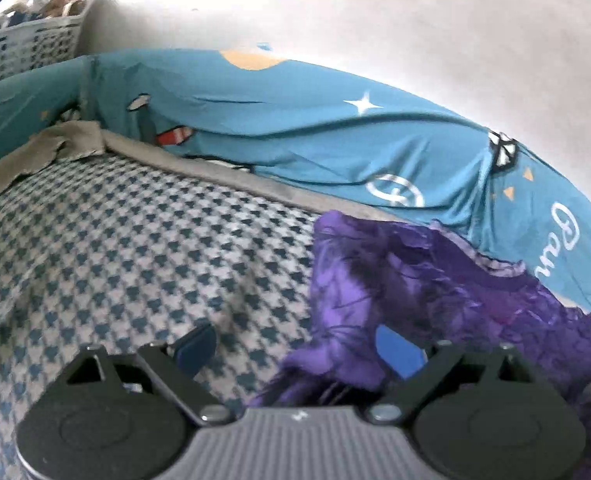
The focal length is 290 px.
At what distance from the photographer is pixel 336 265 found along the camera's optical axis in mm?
219

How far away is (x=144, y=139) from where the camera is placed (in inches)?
15.83

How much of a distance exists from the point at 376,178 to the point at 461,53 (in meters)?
0.239

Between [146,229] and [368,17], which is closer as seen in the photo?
[146,229]

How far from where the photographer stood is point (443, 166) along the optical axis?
323 millimetres

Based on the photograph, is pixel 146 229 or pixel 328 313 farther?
pixel 146 229

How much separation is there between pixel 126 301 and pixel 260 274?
0.115 meters

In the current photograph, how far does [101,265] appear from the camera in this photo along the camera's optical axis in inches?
8.56

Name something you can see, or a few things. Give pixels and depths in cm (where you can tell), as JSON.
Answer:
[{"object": "crumpled purple garment", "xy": [429, 287], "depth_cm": 25.0}, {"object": "white perforated basket", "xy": [29, 42]}, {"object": "teal printed bumper cushion", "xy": [332, 147], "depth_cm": 35.0}, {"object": "houndstooth bed cover", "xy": [138, 244], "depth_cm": 24.7}]

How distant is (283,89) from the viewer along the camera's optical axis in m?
0.345

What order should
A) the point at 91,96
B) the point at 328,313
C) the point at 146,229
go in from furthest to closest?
1. the point at 91,96
2. the point at 146,229
3. the point at 328,313

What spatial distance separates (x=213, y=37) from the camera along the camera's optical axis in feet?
1.279

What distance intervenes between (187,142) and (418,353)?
40.0 centimetres

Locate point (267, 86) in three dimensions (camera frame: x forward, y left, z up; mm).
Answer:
(348, 37, 202)

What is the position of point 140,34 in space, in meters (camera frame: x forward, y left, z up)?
(0.402, 0.295, 0.402)

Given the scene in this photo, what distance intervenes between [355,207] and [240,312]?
200 mm

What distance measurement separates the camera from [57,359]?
0.143 meters

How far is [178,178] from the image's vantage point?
34.5 centimetres
